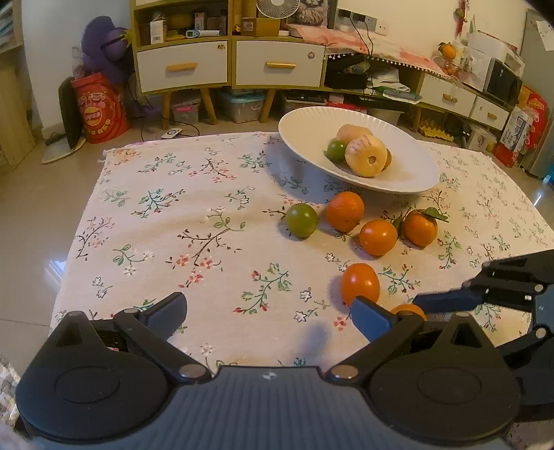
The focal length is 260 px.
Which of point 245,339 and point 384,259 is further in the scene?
point 384,259

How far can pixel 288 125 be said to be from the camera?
30.3 cm

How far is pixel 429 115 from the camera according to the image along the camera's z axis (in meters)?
1.22

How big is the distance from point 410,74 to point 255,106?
32.47 inches

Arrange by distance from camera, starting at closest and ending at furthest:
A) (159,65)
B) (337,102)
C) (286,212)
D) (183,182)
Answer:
1. (286,212)
2. (183,182)
3. (159,65)
4. (337,102)

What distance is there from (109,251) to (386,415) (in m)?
0.23

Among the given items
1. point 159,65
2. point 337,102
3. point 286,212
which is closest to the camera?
point 286,212

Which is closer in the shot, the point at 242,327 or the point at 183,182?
the point at 242,327

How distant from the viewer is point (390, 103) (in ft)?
3.48

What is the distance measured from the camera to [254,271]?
203 millimetres

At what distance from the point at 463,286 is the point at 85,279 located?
30.3cm

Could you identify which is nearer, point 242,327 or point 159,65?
point 242,327

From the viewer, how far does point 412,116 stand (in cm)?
121.9

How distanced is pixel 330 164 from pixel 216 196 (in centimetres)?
13.8

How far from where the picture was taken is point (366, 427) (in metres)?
0.04

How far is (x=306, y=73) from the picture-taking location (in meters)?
0.92

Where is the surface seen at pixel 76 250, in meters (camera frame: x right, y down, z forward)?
(-0.185, 0.013, 0.196)

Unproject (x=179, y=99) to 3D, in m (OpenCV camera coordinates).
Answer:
(-0.390, -0.597, 0.961)

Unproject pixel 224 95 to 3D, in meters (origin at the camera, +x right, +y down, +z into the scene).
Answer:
(-0.195, -0.625, 1.008)

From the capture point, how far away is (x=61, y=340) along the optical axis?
0.201ft

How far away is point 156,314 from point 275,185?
20.0 centimetres

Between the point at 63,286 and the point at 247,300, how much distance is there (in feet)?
0.54

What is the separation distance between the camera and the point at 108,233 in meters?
0.21
